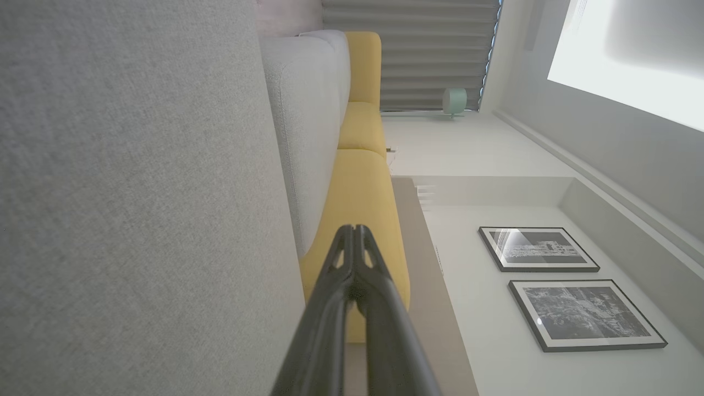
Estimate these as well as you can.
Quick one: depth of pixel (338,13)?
313.9 centimetres
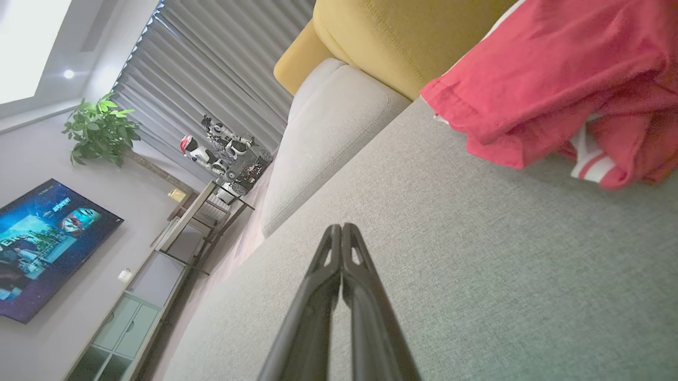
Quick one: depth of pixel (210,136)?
343.5 centimetres
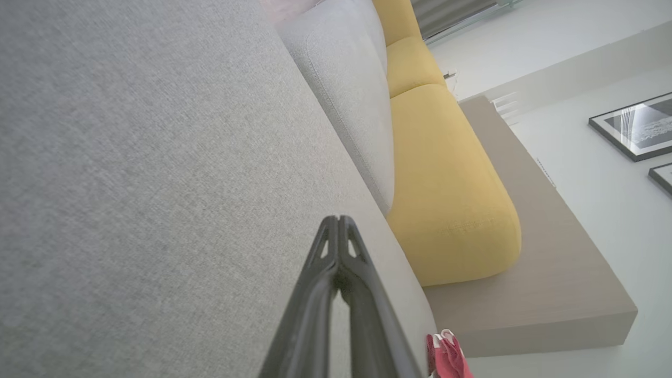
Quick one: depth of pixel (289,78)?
34.1 centimetres
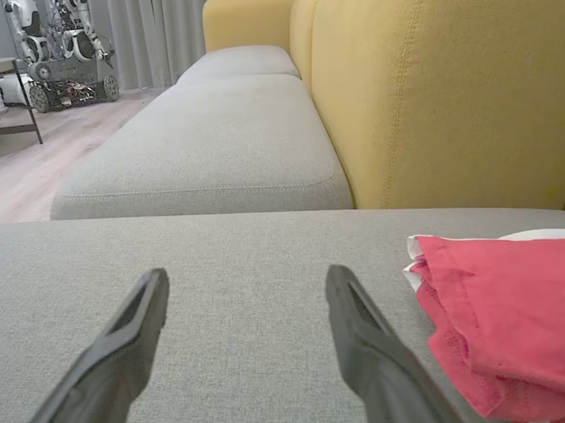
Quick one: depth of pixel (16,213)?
137.8 centimetres
